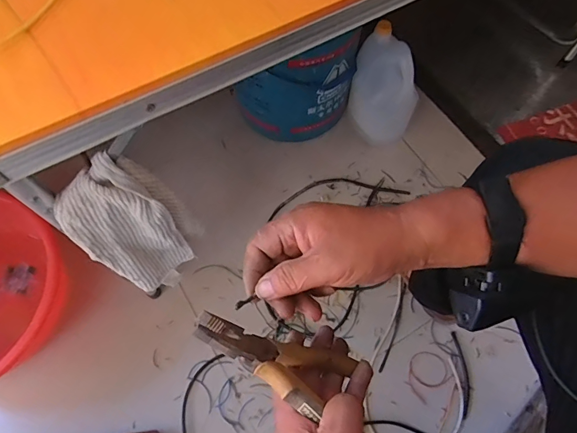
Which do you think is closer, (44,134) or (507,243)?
(507,243)

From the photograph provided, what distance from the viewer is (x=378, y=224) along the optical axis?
0.288 m

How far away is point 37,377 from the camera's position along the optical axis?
79.9 centimetres

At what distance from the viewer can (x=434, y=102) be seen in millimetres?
942

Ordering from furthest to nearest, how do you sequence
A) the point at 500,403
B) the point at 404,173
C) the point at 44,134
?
the point at 404,173, the point at 500,403, the point at 44,134

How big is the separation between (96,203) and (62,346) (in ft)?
1.822

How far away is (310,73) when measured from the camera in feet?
2.407

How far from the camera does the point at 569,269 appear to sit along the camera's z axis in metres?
0.306

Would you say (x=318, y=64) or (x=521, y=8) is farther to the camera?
(x=521, y=8)

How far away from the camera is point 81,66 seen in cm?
35.3

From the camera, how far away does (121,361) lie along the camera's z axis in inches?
31.04

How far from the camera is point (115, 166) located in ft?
1.343

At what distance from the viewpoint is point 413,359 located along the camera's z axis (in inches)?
29.44

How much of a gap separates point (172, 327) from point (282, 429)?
21.78 inches

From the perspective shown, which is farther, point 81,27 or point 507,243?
point 81,27

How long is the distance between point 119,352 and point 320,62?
26.46 inches

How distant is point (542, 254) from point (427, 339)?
20.27 inches

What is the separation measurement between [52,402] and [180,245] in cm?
47.6

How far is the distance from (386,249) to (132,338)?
68.1 cm

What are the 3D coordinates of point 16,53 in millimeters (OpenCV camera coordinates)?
(-232, -139, 356)

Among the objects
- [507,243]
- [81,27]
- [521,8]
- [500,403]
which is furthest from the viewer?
[521,8]

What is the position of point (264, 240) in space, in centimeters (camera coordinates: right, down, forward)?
(-1.8, 1.8, 30.8)

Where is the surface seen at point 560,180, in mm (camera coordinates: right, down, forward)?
(199, -26, 291)
